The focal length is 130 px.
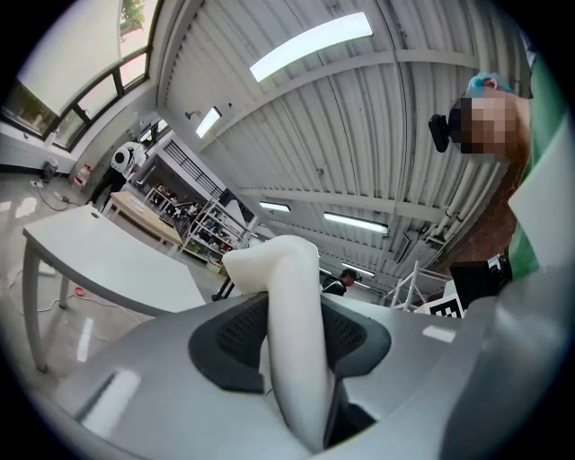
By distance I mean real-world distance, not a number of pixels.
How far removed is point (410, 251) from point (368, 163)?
2.022m

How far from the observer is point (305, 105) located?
131.5 cm

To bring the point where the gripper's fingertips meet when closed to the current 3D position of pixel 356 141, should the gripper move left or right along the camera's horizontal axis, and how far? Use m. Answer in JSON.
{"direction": "right", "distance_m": 0.869}

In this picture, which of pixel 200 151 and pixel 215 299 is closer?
pixel 215 299

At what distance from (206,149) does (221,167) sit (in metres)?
0.742

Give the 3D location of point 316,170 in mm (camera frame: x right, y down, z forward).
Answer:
(527, -982, 2191)

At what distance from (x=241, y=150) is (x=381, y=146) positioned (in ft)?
8.895

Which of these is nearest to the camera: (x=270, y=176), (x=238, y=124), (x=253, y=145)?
(x=238, y=124)

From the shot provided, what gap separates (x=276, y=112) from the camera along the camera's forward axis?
1.568m

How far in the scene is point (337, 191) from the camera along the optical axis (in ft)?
7.797

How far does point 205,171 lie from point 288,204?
431.7cm

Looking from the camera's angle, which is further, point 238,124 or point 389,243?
point 389,243

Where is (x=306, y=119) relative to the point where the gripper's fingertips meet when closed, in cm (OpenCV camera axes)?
(26.3, -145.1, 136.6)

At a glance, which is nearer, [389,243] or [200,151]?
[389,243]

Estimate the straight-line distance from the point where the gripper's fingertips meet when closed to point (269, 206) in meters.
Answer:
3.618

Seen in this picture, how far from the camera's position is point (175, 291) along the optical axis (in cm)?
50.0

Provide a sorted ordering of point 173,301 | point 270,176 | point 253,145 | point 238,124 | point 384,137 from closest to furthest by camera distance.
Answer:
point 173,301
point 384,137
point 238,124
point 253,145
point 270,176

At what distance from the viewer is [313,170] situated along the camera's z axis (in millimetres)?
2220

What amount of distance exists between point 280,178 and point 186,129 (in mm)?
3163

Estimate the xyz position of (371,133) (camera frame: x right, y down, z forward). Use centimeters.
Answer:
(98.2, -108.1, 121.6)

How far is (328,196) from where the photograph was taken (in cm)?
247.1

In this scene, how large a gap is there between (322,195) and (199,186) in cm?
536.6

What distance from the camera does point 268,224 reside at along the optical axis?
5094 millimetres

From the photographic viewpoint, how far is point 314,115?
1.381 m

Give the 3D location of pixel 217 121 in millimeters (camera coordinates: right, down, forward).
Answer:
(-1390, -2162, 2174)

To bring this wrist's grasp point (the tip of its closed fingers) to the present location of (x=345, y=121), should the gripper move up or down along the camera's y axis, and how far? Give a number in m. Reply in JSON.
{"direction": "up", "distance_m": 1.281}

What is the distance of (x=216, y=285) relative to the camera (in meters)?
2.839
